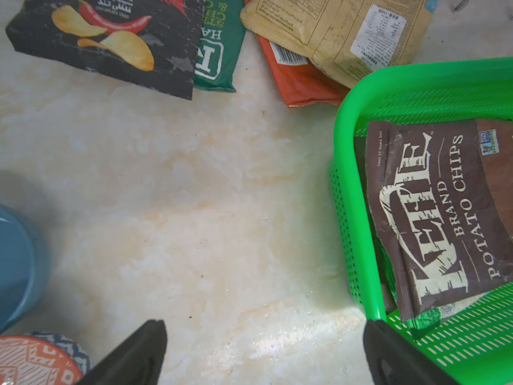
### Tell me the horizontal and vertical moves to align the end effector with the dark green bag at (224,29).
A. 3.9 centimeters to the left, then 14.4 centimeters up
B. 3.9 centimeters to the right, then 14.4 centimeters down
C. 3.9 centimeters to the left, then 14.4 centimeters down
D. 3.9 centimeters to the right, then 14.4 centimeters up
A.

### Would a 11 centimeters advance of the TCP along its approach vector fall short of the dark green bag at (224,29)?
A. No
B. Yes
B.

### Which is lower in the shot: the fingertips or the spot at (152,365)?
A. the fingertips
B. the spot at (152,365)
B.

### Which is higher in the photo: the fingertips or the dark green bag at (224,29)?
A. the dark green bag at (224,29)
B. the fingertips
A.

